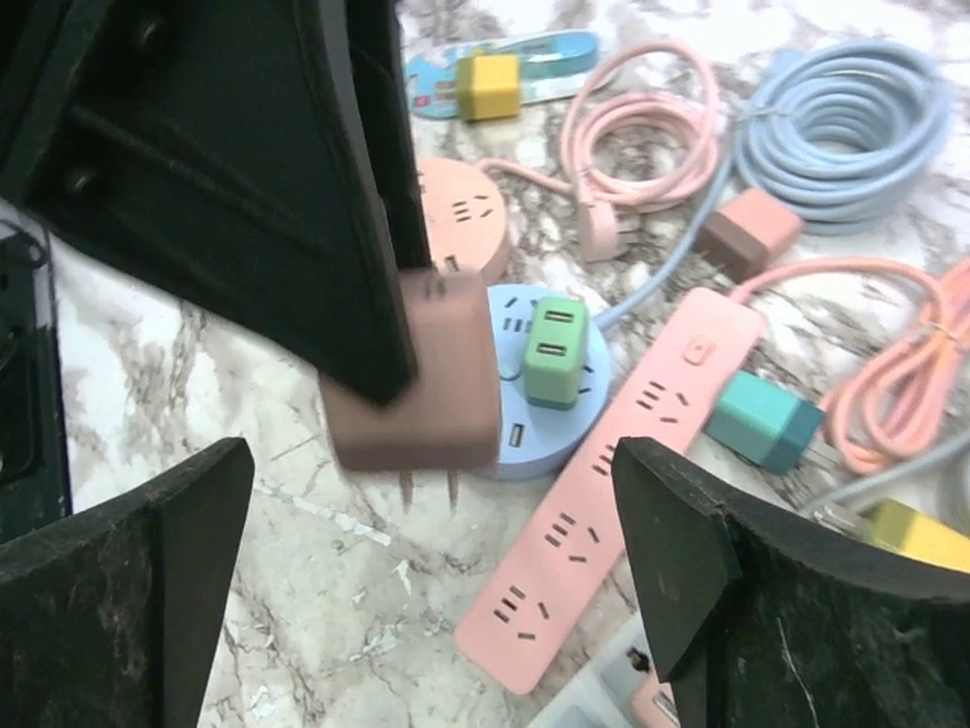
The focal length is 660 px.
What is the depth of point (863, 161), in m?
0.358
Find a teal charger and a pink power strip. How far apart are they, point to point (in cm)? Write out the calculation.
Teal charger: at (764, 423), depth ~ 31.0 cm
Pink power strip: at (514, 628), depth ~ 29.8 cm
Offset across the image ~ 15.1 cm
Depth offset = 31.0 - 29.8 = 1.2 cm
Distance = sqrt(offset across the image**2 + depth offset**2) = sqrt(15.1**2 + 1.2**2) = 15.1 cm
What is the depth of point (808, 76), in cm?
40.2
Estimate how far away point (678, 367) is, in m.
0.343
